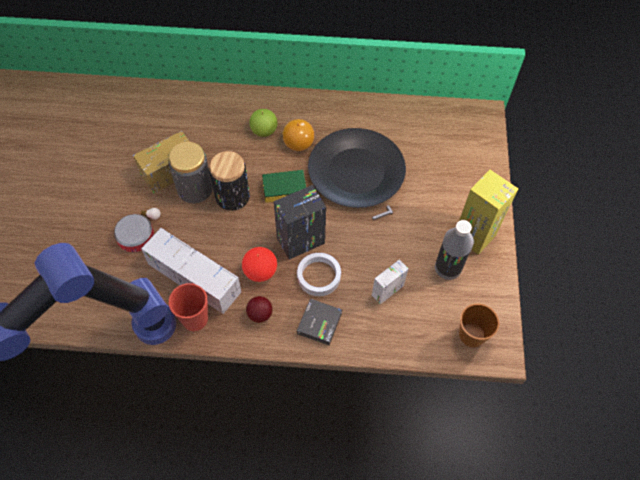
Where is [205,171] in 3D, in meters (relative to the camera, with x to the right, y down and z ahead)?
(-0.258, -0.154, 1.532)

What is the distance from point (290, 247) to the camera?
148.8 cm

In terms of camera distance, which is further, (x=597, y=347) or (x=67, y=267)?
(x=597, y=347)

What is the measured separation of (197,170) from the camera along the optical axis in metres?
1.51

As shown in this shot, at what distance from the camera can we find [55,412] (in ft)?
6.91

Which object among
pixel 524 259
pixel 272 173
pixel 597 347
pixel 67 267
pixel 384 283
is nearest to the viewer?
pixel 67 267

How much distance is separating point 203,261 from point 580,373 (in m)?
1.37

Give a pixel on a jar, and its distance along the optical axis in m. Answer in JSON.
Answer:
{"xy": [229, 180], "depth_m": 1.490}

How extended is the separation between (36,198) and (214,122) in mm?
465

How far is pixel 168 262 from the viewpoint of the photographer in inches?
56.90

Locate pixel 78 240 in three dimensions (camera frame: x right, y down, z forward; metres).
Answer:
(-0.551, 0.001, 1.553)

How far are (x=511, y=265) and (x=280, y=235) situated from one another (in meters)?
0.52

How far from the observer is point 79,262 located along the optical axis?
1105 mm

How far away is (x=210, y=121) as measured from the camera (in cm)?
172.9

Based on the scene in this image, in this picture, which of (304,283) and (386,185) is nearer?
(304,283)

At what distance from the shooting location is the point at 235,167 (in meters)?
1.50

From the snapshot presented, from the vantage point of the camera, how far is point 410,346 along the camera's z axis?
4.708 ft

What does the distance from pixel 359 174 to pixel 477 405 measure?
3.024 feet
